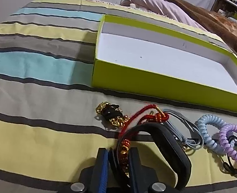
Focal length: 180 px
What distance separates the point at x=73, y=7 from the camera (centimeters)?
37.6 centimetres
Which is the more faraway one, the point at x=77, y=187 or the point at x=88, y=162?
the point at x=88, y=162
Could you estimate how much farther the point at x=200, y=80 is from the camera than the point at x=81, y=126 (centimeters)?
10.6 centimetres
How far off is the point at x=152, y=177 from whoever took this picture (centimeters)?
8.4 centimetres
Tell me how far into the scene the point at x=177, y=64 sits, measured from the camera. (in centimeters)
26.8 centimetres
